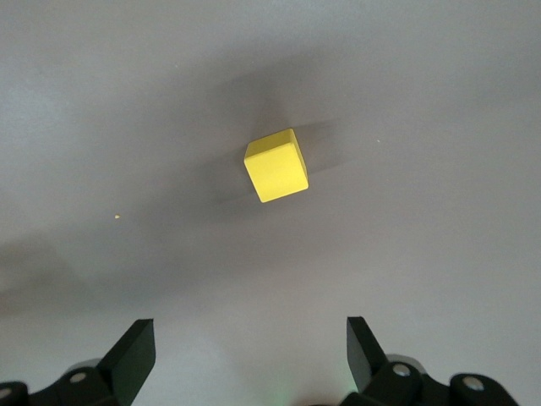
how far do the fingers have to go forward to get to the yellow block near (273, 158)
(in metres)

0.141 m

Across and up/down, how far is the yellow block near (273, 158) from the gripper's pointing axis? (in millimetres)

13 mm right, 85 mm up

